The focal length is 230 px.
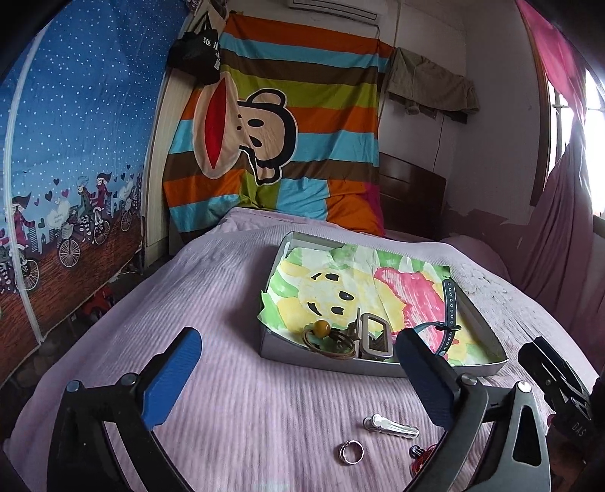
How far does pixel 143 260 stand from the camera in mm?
1110

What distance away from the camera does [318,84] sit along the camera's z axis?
1.23m

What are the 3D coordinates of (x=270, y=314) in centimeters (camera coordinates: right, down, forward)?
(-2.6, 4.6, 21.1)

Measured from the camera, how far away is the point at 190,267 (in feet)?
1.13

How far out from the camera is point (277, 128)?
4.172ft

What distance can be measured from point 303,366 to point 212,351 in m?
0.08

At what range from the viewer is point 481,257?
93.4 centimetres

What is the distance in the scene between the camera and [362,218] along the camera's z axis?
47.76 inches

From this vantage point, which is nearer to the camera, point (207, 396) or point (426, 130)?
point (207, 396)

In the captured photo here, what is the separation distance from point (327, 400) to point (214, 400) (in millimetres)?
92

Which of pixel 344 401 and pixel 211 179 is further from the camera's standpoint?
pixel 211 179

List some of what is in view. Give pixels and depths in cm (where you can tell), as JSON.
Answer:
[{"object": "white hair clip", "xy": [391, 424], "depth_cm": 15.4}, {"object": "striped monkey sheet", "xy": [272, 133], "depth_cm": 126.8}, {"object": "blue patterned curtain", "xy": [76, 151]}, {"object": "silver ring", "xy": [351, 452]}, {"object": "yellow bead", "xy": [323, 333], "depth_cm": 21.9}, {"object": "pink blanket", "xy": [227, 397], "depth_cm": 14.1}]

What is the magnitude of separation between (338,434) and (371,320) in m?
0.14

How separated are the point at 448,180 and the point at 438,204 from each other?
0.773 feet

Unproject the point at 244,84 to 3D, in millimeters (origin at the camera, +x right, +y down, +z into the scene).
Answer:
(-341, -1133, 1122)

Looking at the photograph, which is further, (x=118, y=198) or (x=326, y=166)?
(x=326, y=166)

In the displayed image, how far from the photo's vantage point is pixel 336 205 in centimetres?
122.2

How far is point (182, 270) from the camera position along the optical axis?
337 millimetres
